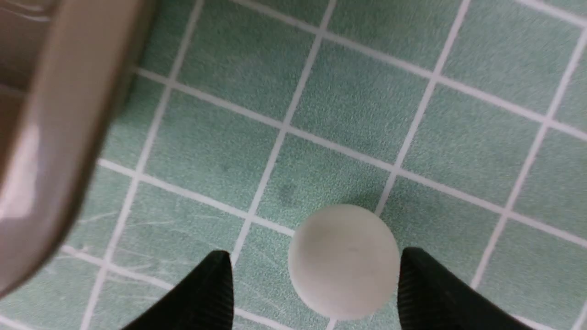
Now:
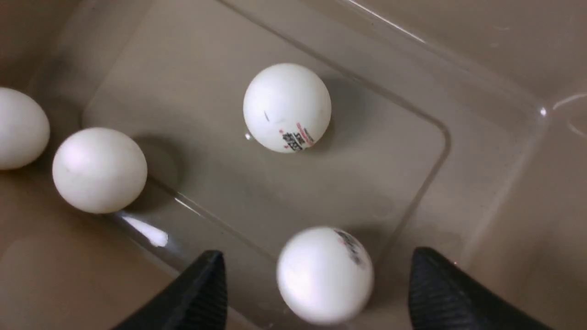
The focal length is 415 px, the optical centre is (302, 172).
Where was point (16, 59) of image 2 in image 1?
out of view
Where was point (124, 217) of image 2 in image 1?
out of view
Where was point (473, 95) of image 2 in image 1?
out of view
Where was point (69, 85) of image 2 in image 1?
out of view
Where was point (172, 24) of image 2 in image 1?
out of view
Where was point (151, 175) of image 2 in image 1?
out of view
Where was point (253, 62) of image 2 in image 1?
out of view
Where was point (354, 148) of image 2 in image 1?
out of view
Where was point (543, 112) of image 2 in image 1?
out of view
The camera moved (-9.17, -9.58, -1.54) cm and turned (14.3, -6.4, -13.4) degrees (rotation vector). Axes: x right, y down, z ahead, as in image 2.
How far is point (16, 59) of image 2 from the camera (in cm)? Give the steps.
In image 1: out of view, so can't triangulate
Depth ≈ 20.6 cm
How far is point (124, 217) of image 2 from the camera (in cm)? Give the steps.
In image 1: out of view, so can't triangulate
Depth ≈ 20.7 cm
